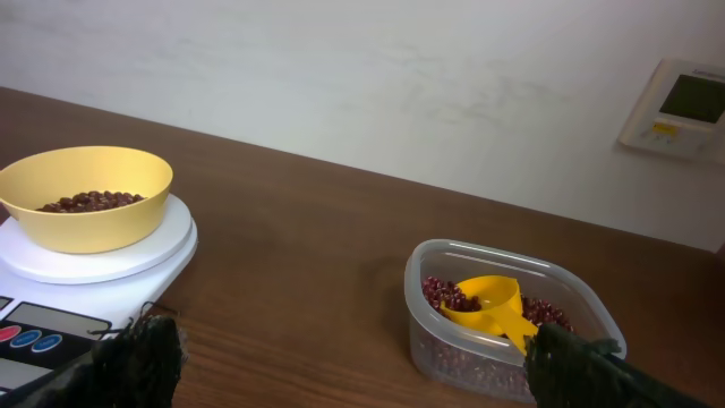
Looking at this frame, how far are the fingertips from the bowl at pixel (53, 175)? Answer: 360 millimetres away.
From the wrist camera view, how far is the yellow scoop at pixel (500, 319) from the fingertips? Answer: That's about 201 millimetres.
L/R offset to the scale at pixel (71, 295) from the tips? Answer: I'd say 214 millimetres to the left.
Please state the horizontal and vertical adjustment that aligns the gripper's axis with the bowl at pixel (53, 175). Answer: To center the bowl at pixel (53, 175) on the tool axis, the gripper moves 273 millimetres to the left and 40 millimetres down.
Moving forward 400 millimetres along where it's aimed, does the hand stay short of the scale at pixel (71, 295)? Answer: no
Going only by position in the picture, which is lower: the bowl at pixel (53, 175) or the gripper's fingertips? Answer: In the picture, the gripper's fingertips appear lower than the bowl at pixel (53, 175).
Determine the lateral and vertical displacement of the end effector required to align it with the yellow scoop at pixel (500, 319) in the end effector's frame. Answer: Go 100 millimetres to the right and 113 millimetres down.
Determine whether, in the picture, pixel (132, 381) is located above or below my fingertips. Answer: In the picture, pixel (132, 381) is below the fingertips.
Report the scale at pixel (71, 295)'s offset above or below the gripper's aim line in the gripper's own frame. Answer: The TCP, moving up or down in the end effector's frame to center on the scale at pixel (71, 295), needs to go 103 millimetres down.
